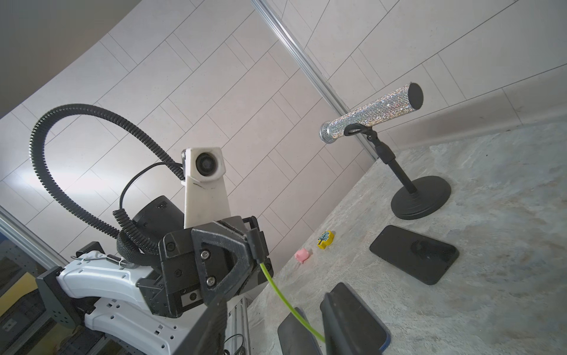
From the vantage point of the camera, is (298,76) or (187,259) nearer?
(187,259)

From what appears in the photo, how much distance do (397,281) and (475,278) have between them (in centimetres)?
10.5

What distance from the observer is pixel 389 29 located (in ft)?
1.496

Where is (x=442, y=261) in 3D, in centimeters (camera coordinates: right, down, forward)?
(26.0, 10.5, 30.5)

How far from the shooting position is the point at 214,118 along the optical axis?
710mm

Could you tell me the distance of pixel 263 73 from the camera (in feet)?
2.386

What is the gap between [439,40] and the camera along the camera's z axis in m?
0.401

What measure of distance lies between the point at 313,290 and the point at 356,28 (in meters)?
0.630

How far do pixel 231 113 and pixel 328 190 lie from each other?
457 mm

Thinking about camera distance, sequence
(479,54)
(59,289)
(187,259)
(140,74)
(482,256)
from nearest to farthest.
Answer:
(187,259)
(482,256)
(59,289)
(479,54)
(140,74)

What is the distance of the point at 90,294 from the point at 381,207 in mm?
621

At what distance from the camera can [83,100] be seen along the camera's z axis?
0.644 m

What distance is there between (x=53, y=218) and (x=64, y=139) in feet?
0.778

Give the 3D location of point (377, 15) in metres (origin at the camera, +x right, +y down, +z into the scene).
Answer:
(0.236, -0.368, 0.454)

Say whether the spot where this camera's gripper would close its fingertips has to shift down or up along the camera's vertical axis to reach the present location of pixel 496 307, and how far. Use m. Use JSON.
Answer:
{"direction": "down", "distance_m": 0.078}

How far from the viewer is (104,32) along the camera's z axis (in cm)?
64.6

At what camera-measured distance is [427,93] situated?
486 mm

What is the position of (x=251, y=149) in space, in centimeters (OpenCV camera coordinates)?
(-8.7, -13.2, 73.7)

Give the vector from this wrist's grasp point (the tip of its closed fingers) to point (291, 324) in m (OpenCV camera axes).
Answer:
(0.038, 0.240, 0.362)

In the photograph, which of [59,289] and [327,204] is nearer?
[59,289]

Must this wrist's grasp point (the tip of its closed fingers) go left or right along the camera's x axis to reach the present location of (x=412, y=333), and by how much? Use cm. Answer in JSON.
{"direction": "right", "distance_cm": 19.2}

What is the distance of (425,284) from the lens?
0.307 m

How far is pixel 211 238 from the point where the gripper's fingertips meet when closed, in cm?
9.4

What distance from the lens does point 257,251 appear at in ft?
0.431

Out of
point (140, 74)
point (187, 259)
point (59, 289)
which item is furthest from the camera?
point (140, 74)

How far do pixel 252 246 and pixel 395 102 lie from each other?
1.036ft

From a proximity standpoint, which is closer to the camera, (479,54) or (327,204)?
(479,54)
